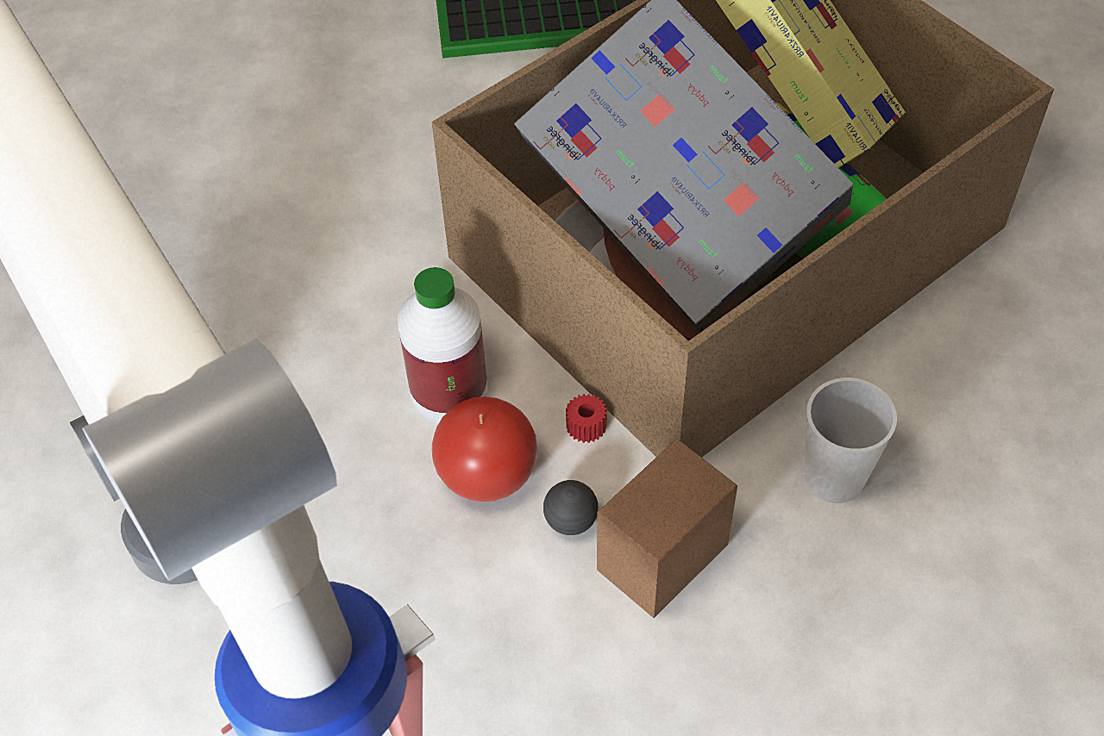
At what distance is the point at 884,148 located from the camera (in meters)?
1.361

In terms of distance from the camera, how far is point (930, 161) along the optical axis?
4.351ft

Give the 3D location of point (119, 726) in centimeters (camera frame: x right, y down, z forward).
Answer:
(-31.3, 26.0, 105.4)

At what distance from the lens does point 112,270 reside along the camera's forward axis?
544mm

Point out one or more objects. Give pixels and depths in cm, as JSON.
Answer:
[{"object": "box", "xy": [665, 527], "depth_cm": 103.4}, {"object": "cup", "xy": [847, 426], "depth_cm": 114.1}]

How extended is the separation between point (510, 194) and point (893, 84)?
1.337 feet

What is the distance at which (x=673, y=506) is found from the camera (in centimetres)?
104.3

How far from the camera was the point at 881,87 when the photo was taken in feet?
3.973

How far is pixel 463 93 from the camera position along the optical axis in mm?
1419

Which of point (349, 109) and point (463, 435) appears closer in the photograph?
point (463, 435)

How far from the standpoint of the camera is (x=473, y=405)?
112.1 centimetres

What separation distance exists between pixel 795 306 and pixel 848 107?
0.178 meters

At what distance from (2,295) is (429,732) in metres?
0.569

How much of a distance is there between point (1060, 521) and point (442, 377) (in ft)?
1.627

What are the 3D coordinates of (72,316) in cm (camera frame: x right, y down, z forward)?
(-17.9, -1.9, 54.3)

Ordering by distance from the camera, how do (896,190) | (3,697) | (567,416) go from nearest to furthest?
(3,697), (567,416), (896,190)

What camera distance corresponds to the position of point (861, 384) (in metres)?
1.103

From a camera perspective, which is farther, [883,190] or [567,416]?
[883,190]
